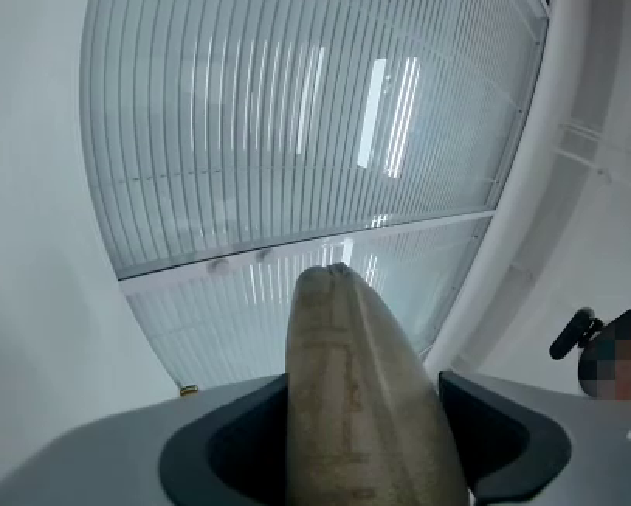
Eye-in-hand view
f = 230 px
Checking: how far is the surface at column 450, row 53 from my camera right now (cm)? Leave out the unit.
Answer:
44.2
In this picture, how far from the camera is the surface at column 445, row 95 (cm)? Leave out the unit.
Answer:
51.6
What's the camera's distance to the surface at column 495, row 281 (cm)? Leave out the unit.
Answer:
167.1
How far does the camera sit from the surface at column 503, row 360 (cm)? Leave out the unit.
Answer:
180.8
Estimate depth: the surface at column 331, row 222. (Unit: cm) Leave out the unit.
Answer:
56.0
